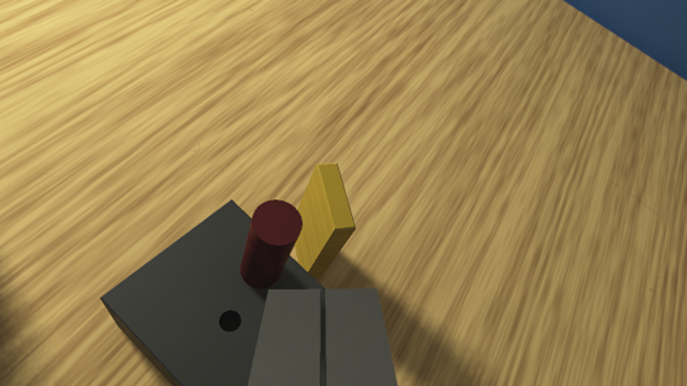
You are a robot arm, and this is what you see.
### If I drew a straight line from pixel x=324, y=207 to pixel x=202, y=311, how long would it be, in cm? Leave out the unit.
6.4

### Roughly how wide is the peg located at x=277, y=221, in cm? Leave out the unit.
1.7

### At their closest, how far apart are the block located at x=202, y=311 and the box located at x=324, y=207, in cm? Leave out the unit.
1.3

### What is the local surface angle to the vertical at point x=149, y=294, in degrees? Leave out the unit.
90

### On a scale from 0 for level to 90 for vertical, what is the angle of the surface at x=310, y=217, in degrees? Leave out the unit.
90

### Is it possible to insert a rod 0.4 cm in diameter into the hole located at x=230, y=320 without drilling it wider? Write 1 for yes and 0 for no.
1

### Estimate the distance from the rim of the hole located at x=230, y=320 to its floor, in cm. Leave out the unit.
1.3

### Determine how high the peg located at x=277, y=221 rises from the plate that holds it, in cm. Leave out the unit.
4.6

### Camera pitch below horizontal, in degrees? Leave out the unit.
55

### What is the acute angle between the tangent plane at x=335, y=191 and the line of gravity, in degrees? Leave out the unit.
90

